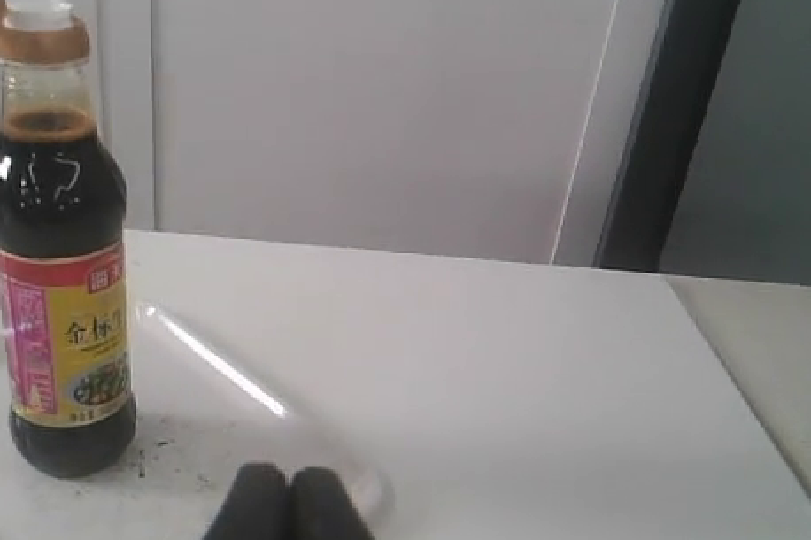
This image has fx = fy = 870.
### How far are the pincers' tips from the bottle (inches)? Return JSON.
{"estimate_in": 11.4}

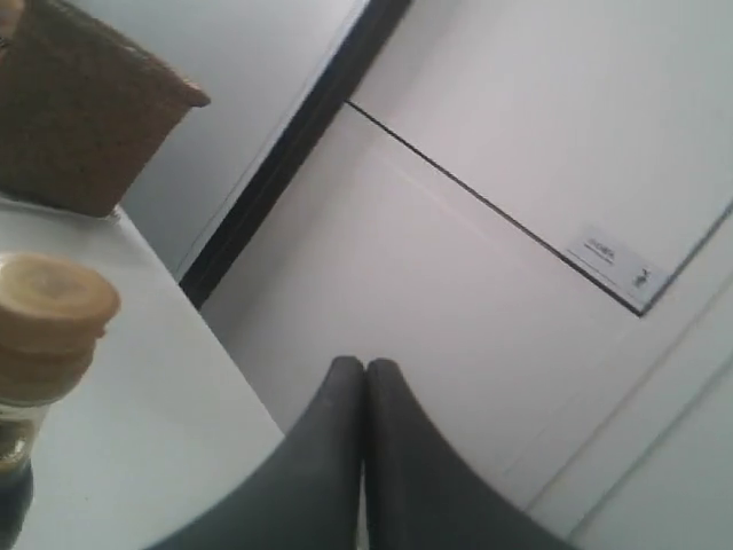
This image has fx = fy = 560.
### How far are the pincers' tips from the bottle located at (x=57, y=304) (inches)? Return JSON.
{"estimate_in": 3.6}

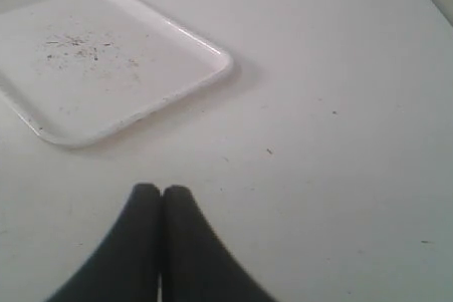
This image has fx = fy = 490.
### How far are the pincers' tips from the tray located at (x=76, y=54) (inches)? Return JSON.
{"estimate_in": 14.3}

